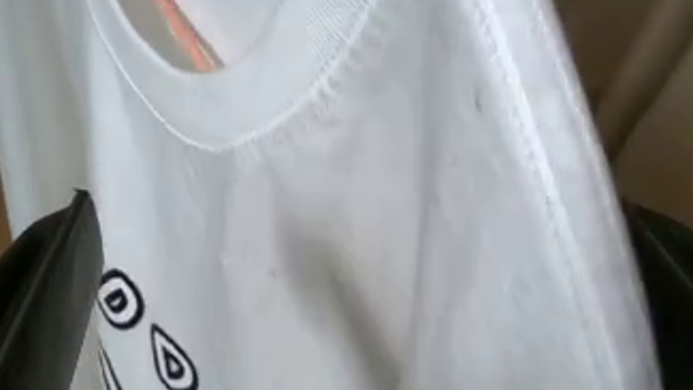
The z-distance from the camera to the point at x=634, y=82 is 64.4 cm.
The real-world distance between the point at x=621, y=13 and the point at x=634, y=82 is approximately 11.5 cm.
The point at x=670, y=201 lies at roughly 66.1 cm from the camera.
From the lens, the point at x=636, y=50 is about 63.3 cm away.
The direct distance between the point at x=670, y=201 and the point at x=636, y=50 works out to 14.5 cm.
